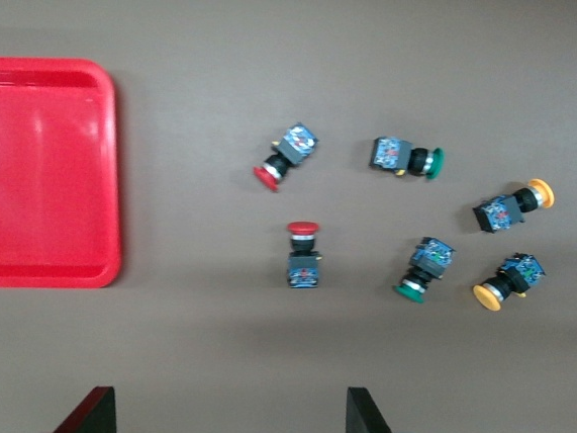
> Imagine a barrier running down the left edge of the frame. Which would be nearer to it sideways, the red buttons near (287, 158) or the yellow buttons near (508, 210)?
the red buttons
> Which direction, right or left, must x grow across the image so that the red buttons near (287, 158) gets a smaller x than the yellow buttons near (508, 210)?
right
